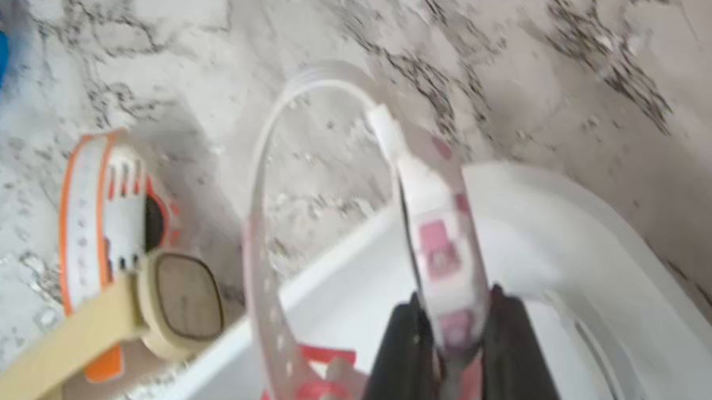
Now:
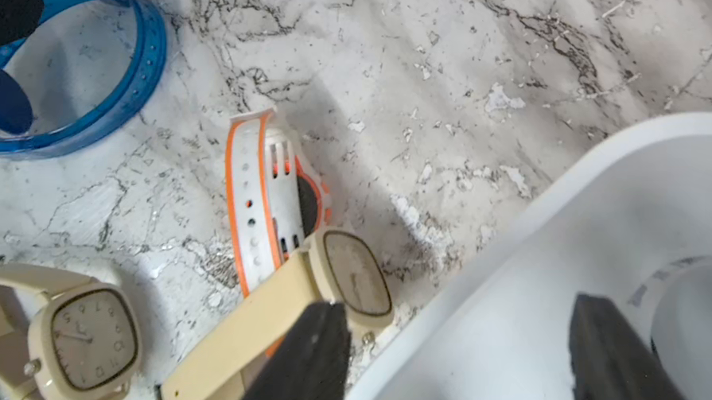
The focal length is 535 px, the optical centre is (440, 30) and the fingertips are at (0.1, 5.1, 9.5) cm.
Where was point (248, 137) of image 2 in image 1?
[92, 155]
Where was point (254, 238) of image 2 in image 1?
[83, 258]
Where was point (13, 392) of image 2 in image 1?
out of view
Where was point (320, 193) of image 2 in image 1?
[169, 215]
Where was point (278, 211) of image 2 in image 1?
[116, 231]
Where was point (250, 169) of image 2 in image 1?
[88, 188]
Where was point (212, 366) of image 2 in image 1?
[21, 386]
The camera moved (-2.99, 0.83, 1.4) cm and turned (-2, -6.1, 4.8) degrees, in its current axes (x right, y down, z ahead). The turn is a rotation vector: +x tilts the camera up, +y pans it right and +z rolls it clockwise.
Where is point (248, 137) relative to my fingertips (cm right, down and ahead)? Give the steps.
Match in image 1: (92, 155)
Lens distortion: small
Without the rotation = (92, 155) rotated by (2, 6.1, -4.8) degrees = (180, 153)
Parallax in x = 180 - 248 = -68 px
Pixels from centre = 180 - 440 = -260 px
Depth = (focal length · move right - pixels from centre · move ahead) / parallax = (535 · (-2.99) - (-260) · 1.4) / (-68) = (-1599.65 - (-364)) / (-68) = -1235.65 / (-68) = 18.2 cm
Right of the camera ≈ -6.6 cm
Down from the camera ≈ 3.4 cm
Offset = (right, down, depth) - fingertips = (-6.6, 3.4, 18.2) - (0.1, 5.1, 9.5) = (-6.7, -1.7, 8.7) cm
Is that point where the fingertips would close? no
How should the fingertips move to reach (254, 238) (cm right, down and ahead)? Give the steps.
Match in image 1: (83, 258)
Lens distortion: small
Without the rotation = (83, 258) rotated by (2, 6.1, -4.8) degrees = (182, 248)
Parallax in x = 182 - 254 = -72 px
Pixels from centre = 182 - 440 = -258 px
Depth = (focal length · move right - pixels from centre · move ahead) / parallax = (535 · (-2.99) - (-258) · 1.4) / (-72) = (-1599.65 - (-361.2)) / (-72) = -1238.45 / (-72) = 17.2 cm
Right of the camera ≈ -6.0 cm
Down from the camera ≈ 6.3 cm
Offset = (right, down, depth) - fingertips = (-6.0, 6.3, 17.2) - (0.1, 5.1, 9.5) = (-6.1, 1.2, 7.7) cm
Is that point where the fingertips would close? no
